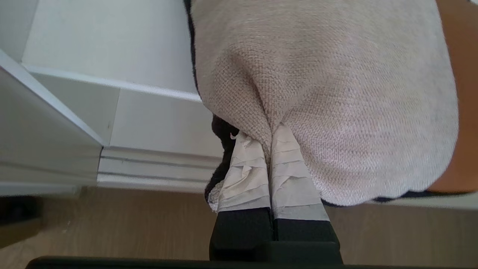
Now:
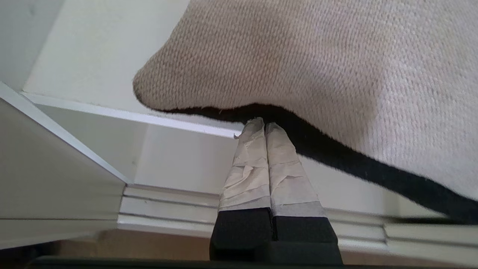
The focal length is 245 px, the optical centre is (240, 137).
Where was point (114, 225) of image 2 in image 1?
[94, 183]
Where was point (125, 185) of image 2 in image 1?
[102, 147]
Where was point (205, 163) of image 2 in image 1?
[177, 126]
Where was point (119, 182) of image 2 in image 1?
[97, 145]
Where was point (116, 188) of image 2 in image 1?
[94, 150]
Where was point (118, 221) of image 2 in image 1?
[98, 179]
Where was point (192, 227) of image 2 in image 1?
[167, 183]
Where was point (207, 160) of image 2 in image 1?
[178, 123]
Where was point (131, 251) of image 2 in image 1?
[112, 206]
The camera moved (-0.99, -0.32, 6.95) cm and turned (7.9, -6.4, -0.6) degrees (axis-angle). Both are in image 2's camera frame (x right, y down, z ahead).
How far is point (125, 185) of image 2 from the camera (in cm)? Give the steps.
Same point in image 1: (102, 147)
Lens distortion: small
Corrected for the turn = (102, 147) rotated by (-7.9, 6.4, 0.6) degrees = (134, 179)
Parallax in x = 134 − 125 = 9 px, too small to triangulate
Depth ≈ 55.8 cm
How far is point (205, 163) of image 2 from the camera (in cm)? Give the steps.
Same point in image 1: (177, 126)
Lens distortion: small
Corrected for the turn = (177, 126) rotated by (-7.9, 6.4, 0.6) degrees = (205, 159)
Parallax in y = 159 − 163 = -4 px, too small to triangulate
Depth ≈ 64.7 cm
